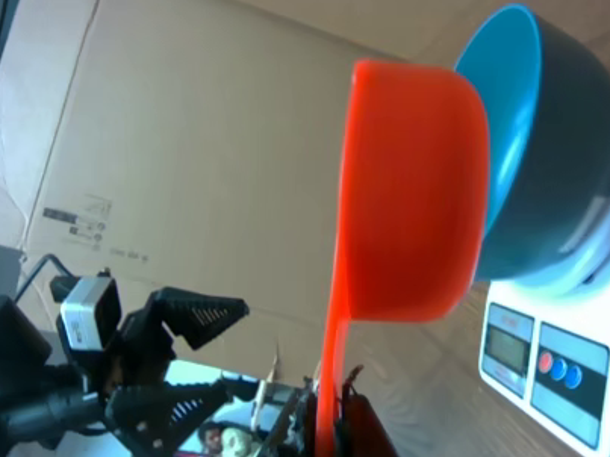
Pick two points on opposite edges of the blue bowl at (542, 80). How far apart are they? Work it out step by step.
True size ≈ 12.7 cm
Edge pixels: (531, 12), (556, 260)
Apparent size = sqrt((556 - 531)^2 + (260 - 12)^2) = 249 px
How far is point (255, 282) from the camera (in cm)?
113.4
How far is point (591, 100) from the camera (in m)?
0.23
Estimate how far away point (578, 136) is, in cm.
22.7
